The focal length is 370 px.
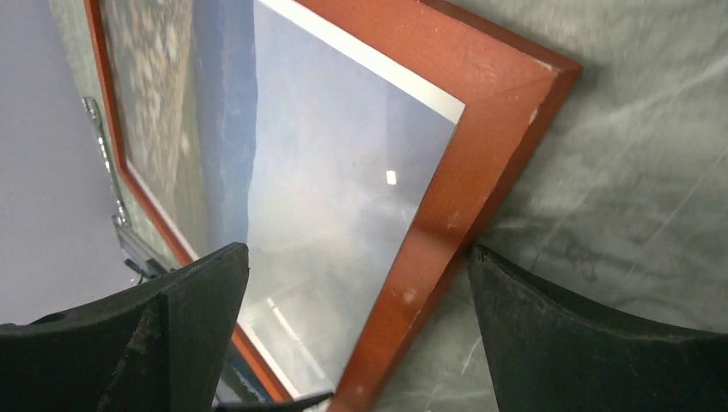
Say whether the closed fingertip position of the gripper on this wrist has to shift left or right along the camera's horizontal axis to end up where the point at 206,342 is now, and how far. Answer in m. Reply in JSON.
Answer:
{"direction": "left", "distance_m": 0.044}

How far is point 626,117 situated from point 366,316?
158mm

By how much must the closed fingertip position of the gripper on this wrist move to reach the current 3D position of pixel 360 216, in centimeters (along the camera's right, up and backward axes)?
(0.0, 1.2, -4.1)

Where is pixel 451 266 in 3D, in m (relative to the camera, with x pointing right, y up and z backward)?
(0.034, -0.026, -0.156)

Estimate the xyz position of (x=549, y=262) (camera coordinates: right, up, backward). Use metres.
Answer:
(0.064, -0.021, -0.133)

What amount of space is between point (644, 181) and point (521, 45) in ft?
0.175

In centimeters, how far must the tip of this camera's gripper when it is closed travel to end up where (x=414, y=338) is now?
7.5

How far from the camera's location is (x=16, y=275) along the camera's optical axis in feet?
2.020

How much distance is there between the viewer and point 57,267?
0.653 m

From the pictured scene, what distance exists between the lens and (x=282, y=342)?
30.1 cm

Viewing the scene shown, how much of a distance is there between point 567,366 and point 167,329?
91mm

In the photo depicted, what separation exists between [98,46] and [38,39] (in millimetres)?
277

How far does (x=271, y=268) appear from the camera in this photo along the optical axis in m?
0.278

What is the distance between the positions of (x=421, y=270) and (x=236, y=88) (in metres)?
0.169

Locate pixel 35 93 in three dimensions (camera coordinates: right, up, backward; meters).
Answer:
(-0.525, 0.174, -0.577)

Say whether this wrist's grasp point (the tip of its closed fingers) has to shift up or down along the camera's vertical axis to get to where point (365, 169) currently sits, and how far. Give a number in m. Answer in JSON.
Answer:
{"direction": "up", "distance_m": 0.035}

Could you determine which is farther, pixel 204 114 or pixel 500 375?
pixel 204 114

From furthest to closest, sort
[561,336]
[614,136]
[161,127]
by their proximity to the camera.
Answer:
[161,127], [614,136], [561,336]

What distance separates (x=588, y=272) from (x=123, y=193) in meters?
0.661

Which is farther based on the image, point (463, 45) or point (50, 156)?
point (50, 156)

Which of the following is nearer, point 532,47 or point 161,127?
point 532,47

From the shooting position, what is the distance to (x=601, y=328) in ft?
0.219

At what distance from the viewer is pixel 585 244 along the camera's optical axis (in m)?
0.123

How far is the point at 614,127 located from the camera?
10.7 cm

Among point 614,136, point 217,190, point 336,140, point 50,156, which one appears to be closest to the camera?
point 614,136

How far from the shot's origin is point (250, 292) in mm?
318

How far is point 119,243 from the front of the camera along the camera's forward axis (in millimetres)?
712
